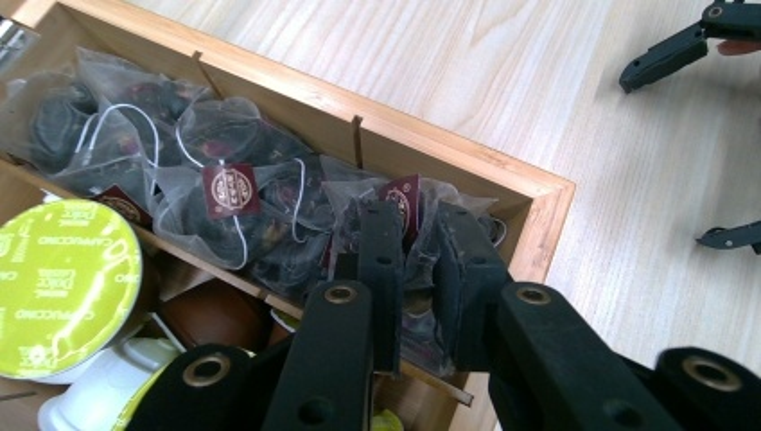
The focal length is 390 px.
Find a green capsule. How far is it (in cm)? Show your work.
Position in the image: (63, 288)
Edges: (71, 200), (71, 367)
Apparent size = 367 - 200 = 167 px
True size ≈ 5.2 cm
Depth = focal length × true size / apparent size = 390 × 5.2 / 167 = 12.1 cm
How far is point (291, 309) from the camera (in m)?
0.123
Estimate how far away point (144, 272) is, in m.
0.120
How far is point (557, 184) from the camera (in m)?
0.135
